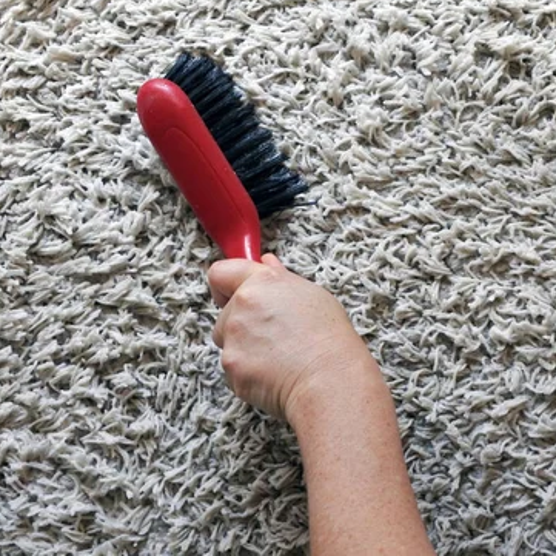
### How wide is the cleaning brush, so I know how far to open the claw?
7.0 cm.

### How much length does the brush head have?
13.2 cm.

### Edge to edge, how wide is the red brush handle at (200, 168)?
3.7 cm.

